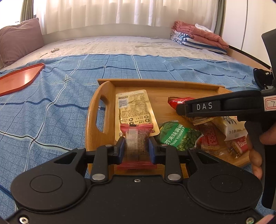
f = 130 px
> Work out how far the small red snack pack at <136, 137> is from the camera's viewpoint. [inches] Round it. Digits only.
6
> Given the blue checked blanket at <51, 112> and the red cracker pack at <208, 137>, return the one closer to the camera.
red cracker pack
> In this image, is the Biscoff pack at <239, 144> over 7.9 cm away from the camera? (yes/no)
Yes.
